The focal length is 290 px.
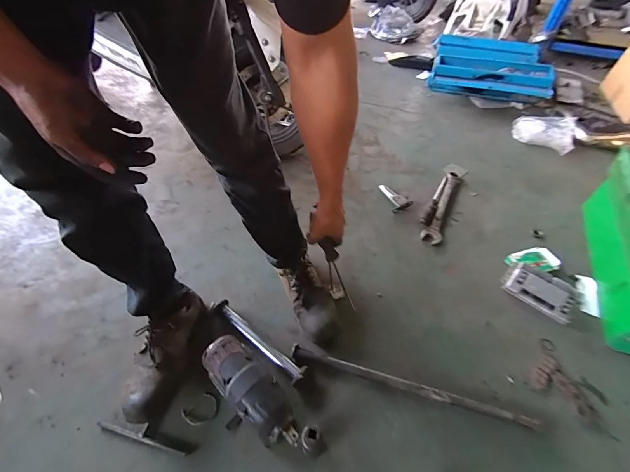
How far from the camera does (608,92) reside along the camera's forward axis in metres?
1.575

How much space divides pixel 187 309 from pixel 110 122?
0.428 metres

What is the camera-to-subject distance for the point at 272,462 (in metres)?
0.548

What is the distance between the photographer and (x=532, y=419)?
589 millimetres

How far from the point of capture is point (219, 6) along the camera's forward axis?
1.218 feet

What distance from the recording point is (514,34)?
210.5 cm

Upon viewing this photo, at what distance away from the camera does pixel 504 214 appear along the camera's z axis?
1.003 metres

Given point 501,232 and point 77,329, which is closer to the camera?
point 77,329

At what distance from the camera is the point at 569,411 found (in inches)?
24.29

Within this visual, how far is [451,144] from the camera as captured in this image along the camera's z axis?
130.7cm

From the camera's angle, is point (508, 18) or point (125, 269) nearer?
point (125, 269)

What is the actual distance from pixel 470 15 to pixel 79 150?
2356mm

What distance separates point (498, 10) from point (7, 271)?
8.737 ft

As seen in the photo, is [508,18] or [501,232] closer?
[501,232]

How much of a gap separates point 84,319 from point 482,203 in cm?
123.9

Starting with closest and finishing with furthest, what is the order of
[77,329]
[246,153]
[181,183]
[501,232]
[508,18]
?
[246,153]
[77,329]
[501,232]
[181,183]
[508,18]

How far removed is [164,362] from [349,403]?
38.6 cm

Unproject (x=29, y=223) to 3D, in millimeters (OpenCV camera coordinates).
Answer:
(-920, -41, 950)

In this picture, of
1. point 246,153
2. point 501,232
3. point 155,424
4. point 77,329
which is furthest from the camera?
point 501,232

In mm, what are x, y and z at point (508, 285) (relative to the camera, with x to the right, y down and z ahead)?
(524, 135, 798)

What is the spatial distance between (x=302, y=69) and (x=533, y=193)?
1.129 meters

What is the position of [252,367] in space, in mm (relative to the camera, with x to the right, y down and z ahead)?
(-90, 190, 426)

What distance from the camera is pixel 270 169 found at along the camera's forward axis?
50.1cm
